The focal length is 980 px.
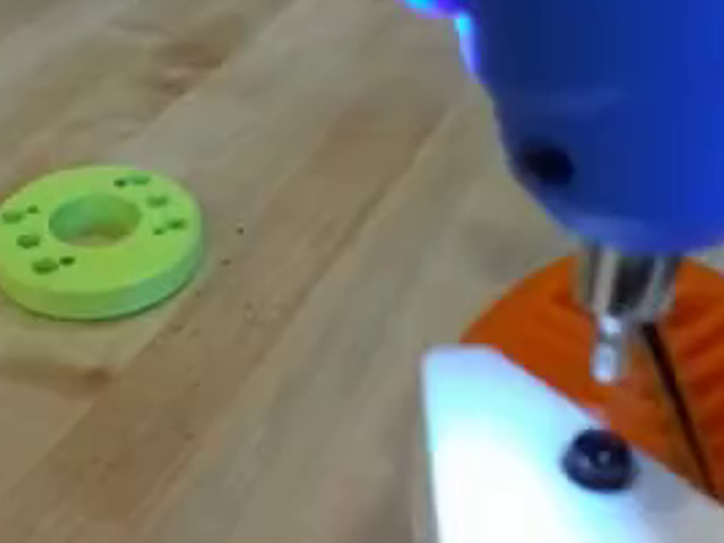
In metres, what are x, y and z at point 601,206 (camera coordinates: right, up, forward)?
(0.024, 0.006, 0.097)

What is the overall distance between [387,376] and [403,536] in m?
0.074

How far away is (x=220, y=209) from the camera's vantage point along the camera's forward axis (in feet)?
1.546

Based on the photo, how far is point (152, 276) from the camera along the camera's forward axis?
405 millimetres

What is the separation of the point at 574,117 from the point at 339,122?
45.4 centimetres

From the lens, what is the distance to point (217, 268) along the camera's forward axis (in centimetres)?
43.8

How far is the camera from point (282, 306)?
42.2 cm

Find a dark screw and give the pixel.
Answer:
[595,466]

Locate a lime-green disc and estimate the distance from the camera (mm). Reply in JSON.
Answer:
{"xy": [95, 236], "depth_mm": 443}

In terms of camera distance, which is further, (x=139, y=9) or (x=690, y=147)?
(x=139, y=9)

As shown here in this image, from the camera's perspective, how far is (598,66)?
8.4 centimetres

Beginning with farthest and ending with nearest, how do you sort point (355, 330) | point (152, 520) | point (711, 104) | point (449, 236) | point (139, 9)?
point (139, 9), point (449, 236), point (355, 330), point (152, 520), point (711, 104)

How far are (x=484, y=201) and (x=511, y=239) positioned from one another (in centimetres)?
3.1

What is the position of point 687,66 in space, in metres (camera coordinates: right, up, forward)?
(0.028, 0.017, 0.082)

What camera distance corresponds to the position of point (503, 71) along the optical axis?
0.091 m

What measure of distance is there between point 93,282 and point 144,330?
0.029m

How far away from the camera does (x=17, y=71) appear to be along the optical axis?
1.849ft

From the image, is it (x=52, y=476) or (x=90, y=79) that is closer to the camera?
(x=52, y=476)

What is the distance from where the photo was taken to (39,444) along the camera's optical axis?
0.360 meters
